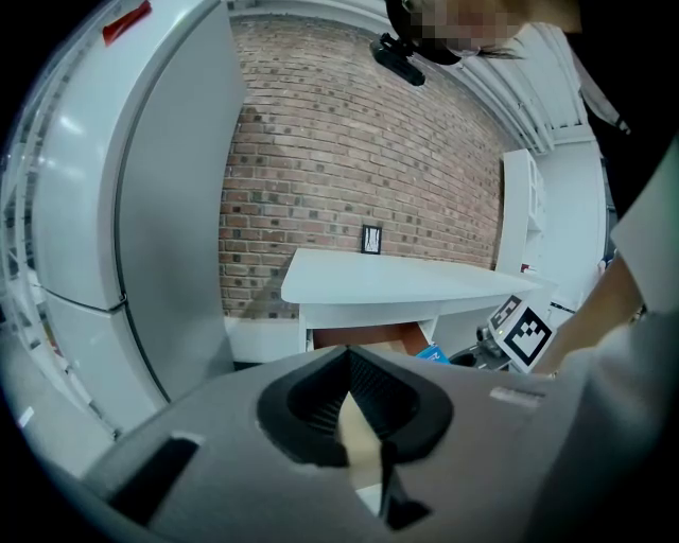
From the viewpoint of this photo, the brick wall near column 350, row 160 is 74 cm away.
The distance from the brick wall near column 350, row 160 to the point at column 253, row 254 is 68 cm.
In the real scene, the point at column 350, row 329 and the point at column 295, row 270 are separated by 20 cm, point to point.
